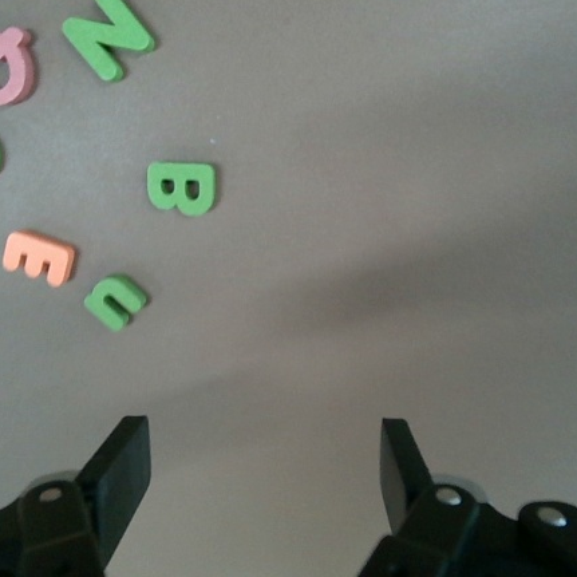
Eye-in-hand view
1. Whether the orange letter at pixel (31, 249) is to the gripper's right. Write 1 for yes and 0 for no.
0
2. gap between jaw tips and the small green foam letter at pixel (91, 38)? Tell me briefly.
My estimate: 0.195 m.
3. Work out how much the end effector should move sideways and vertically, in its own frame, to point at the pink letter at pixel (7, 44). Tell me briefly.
Go 0.121 m left and 0.154 m up.
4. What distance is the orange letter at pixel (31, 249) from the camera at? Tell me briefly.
Its depth is about 0.258 m.
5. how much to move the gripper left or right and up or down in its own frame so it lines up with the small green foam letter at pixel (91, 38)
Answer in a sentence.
It's 0.082 m left and 0.156 m up in the gripper's frame.
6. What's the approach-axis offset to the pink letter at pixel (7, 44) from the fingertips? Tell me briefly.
About 0.083 m along the axis.
